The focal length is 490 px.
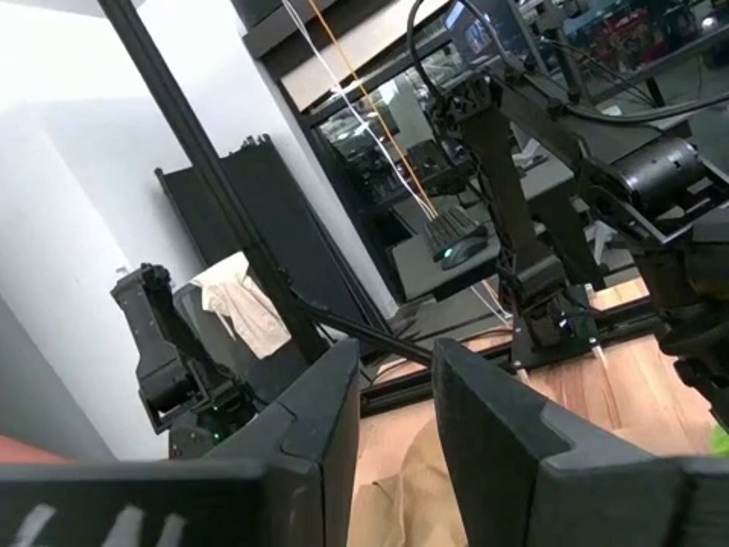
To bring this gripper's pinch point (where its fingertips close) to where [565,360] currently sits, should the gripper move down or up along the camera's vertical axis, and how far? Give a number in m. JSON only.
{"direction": "down", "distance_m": 0.105}

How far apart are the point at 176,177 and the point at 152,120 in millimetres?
479

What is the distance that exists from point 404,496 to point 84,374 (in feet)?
11.538

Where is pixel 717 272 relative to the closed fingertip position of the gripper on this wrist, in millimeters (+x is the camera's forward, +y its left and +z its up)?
(241, -241, 19)

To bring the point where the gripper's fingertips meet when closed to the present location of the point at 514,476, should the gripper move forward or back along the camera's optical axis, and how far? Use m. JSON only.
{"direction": "back", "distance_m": 0.044}

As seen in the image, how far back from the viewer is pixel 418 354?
783 mm

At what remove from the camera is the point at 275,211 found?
3.518 m

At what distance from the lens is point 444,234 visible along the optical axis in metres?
1.421

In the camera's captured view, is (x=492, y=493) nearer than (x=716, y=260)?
Yes

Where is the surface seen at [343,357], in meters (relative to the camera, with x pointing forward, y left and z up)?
(0.094, 0.004, -0.016)

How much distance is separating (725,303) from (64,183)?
3403mm

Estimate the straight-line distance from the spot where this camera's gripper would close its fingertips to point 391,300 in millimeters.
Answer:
3639

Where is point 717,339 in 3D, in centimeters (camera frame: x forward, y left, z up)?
(37.5, -26.7, -5.0)

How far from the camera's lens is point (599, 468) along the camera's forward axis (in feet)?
0.170

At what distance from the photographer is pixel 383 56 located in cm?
338.8

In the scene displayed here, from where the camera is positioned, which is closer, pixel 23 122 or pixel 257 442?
pixel 257 442

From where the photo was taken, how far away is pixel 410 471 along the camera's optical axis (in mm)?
592

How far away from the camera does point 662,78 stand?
2995mm

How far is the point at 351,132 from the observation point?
358.0 cm

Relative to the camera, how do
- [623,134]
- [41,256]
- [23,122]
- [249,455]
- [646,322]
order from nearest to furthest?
[249,455] → [623,134] → [646,322] → [23,122] → [41,256]

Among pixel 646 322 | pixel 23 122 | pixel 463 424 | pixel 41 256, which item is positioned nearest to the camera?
pixel 463 424

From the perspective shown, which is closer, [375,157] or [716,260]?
[716,260]

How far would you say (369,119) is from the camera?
11.560ft

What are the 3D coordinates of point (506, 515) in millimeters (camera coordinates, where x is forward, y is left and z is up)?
(68, -19, -33)

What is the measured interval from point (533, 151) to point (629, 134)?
3.697 ft

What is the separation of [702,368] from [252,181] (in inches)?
132.67

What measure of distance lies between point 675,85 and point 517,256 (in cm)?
307.5
